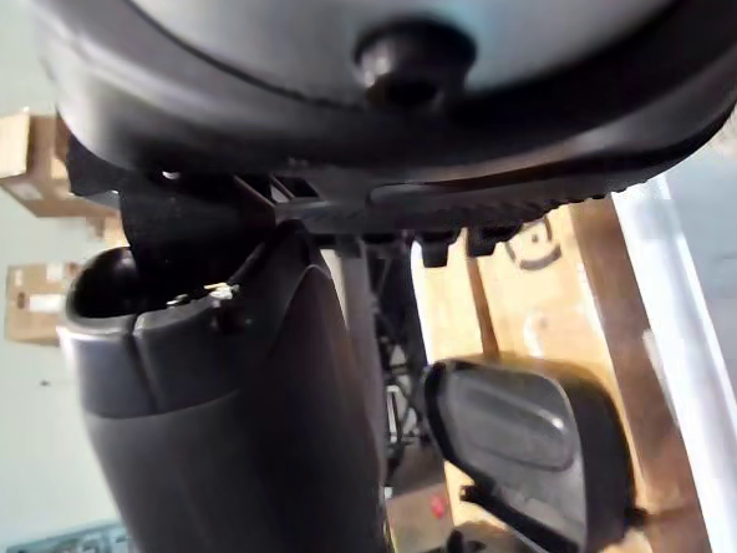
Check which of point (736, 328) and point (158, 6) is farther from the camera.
point (736, 328)
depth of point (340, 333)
~8.8 cm
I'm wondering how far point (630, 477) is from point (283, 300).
~32.2 cm
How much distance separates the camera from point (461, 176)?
~6.1 cm
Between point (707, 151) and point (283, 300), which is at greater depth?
point (707, 151)
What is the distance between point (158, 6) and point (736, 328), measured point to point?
~32.1 cm
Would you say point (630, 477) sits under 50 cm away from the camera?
yes
